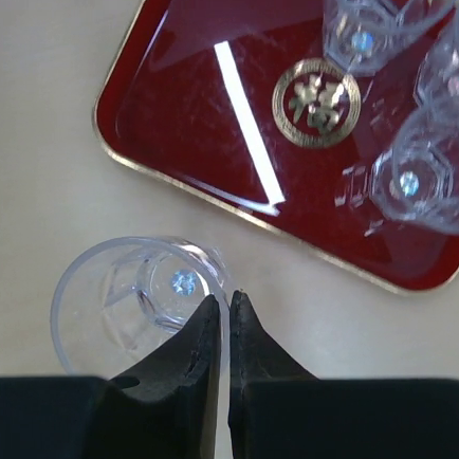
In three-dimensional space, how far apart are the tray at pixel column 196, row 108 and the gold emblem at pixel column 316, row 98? I get 7.5 centimetres.
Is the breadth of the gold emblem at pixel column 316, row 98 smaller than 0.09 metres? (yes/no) Yes.
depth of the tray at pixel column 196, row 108 26.1 centimetres from the camera.
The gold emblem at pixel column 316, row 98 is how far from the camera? 25.9 centimetres or so.
